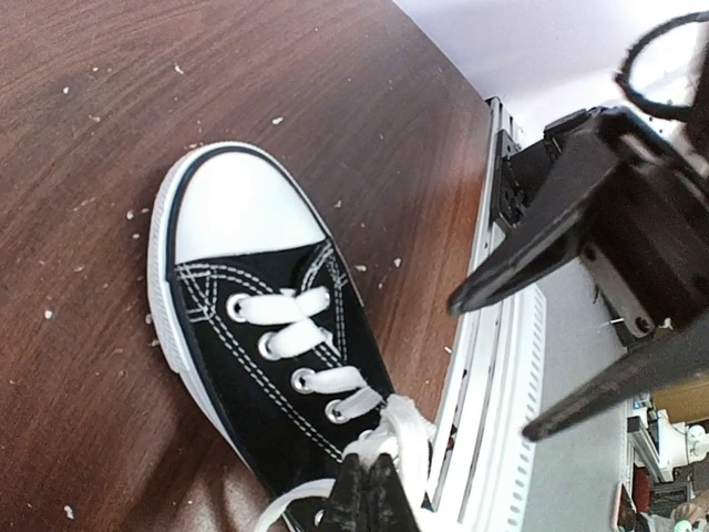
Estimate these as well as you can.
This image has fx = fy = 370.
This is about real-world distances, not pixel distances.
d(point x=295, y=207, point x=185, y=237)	5.0 cm
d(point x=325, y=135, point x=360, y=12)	22.8 cm
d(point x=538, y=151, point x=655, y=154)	30.2 cm
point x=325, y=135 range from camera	23.3 cm
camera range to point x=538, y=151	37.5 cm
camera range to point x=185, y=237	11.7 cm
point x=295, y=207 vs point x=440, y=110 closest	point x=295, y=207
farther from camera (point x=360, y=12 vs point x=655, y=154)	point x=360, y=12
